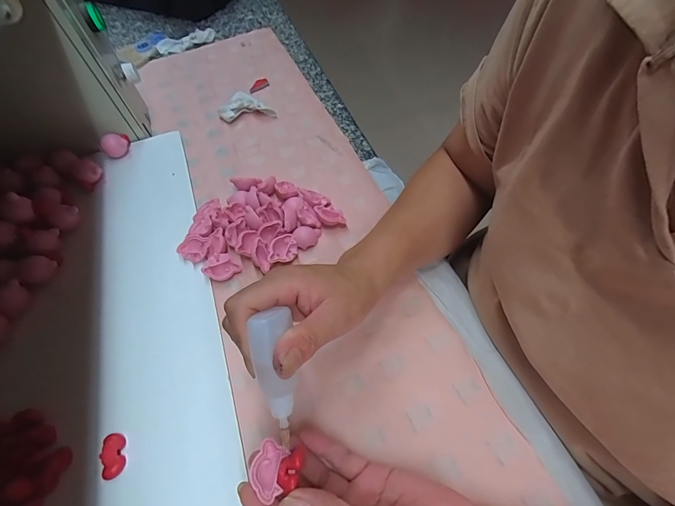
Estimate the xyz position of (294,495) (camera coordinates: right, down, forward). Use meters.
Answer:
(-0.026, 0.149, 0.211)

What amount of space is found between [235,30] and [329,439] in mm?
743

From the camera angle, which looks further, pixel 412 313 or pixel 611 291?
pixel 412 313

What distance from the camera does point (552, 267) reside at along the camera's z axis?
230 mm

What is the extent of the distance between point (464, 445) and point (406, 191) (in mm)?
241

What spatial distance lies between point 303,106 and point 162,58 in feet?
1.077

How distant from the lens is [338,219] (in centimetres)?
39.2

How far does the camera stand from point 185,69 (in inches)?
24.17

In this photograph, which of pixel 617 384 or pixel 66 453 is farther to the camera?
pixel 66 453

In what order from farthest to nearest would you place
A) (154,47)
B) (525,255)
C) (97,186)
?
(154,47) > (97,186) > (525,255)

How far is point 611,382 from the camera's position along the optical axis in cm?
20.4

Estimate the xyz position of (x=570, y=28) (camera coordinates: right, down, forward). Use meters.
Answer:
(0.130, -0.125, 0.192)

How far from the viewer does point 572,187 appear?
21.0 centimetres

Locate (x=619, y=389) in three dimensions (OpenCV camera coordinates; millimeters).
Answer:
(164, 80, 201)

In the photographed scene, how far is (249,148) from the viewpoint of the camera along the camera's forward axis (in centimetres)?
48.4

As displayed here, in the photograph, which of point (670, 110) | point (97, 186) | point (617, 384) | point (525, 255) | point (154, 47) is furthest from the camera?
point (154, 47)

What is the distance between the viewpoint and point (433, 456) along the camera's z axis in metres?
0.271

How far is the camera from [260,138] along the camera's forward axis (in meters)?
0.493

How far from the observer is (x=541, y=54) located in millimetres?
208

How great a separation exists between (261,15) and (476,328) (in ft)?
2.411

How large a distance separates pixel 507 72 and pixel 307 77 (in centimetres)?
40.3

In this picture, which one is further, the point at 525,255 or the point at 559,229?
the point at 525,255

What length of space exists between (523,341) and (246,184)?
0.335 metres
